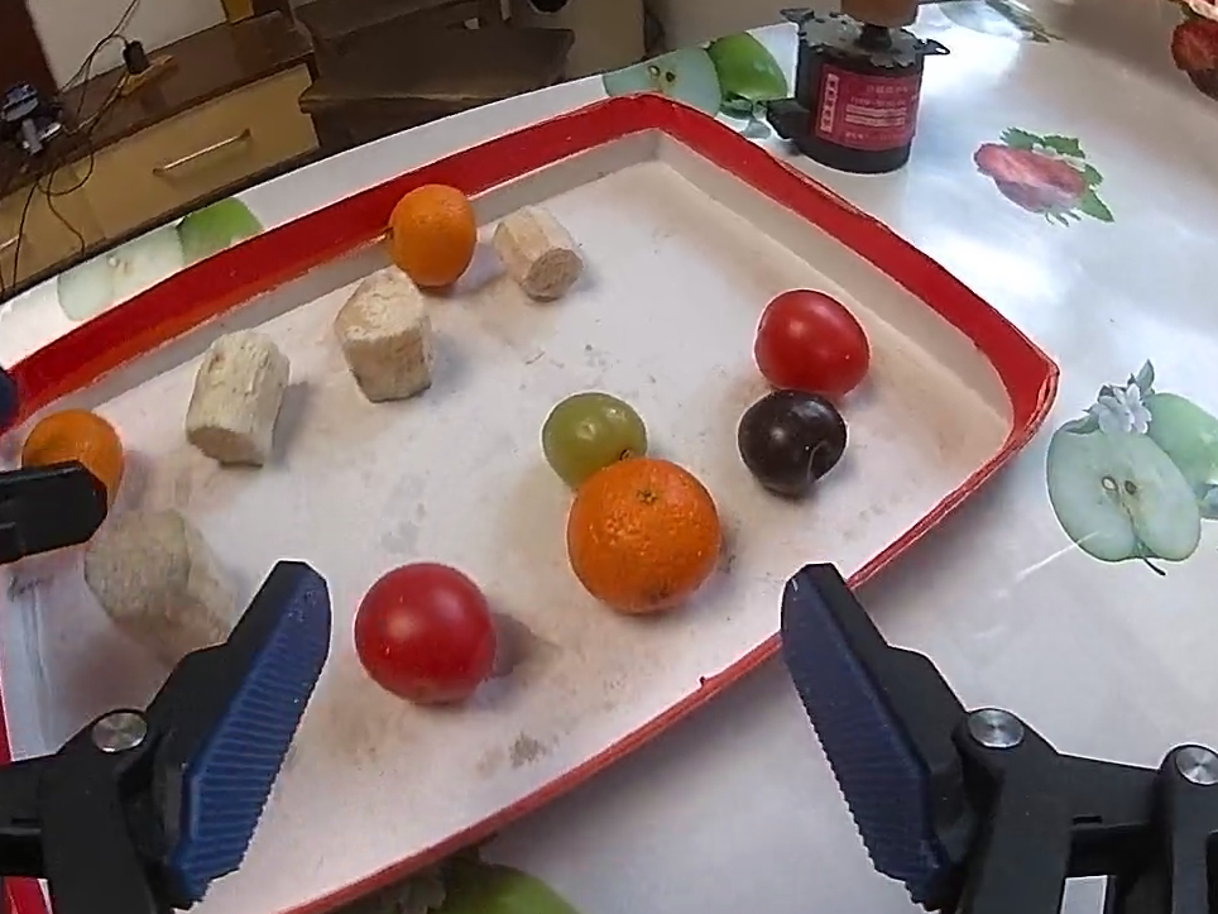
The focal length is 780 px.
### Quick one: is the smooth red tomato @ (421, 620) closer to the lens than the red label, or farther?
closer

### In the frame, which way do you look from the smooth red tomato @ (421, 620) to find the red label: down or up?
up

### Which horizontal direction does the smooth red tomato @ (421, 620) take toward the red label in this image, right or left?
right

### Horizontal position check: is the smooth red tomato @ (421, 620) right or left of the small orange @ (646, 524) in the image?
left

